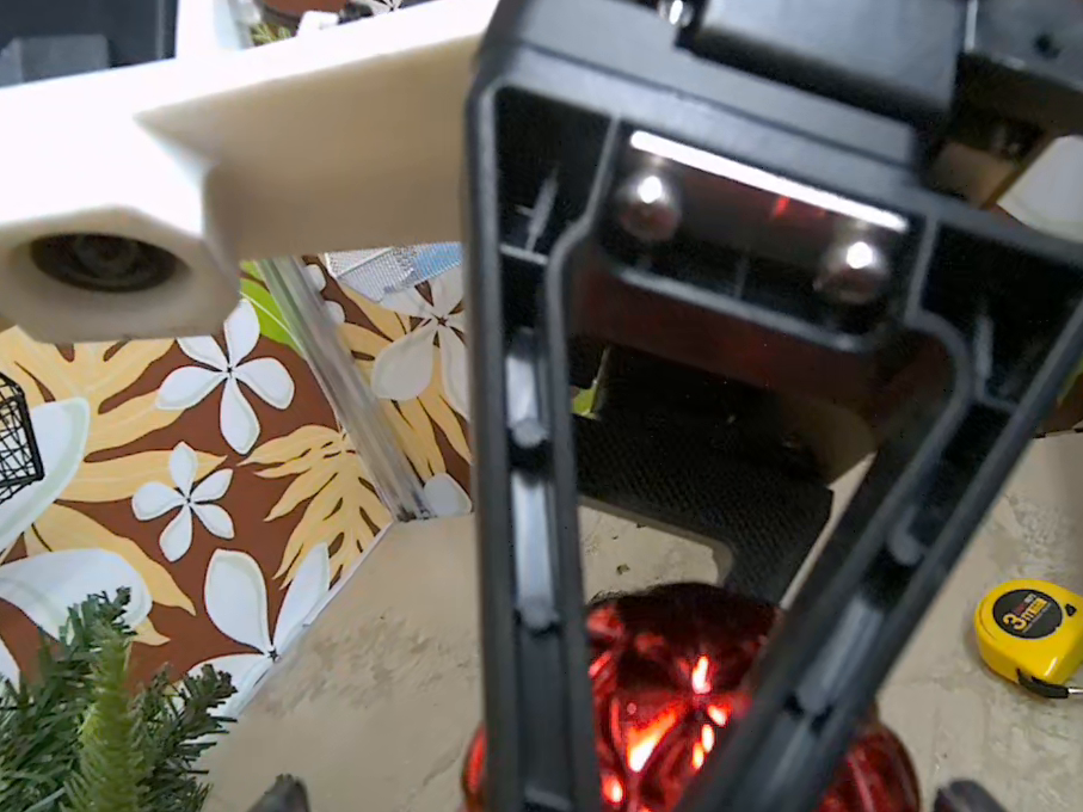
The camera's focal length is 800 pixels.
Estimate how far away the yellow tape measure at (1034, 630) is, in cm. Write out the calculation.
Physical size ≈ 5.8 cm
Edge pixels: (1011, 677), (1057, 585)
Size in the image = √((1057 - 1011)² + (677 - 585)²) = 103 px
Depth = focal length · physical size / size in the image = 800 · 5.8 / 103 = 45.0 cm
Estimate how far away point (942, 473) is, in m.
0.08
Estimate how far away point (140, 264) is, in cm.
11.3
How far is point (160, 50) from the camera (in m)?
0.11
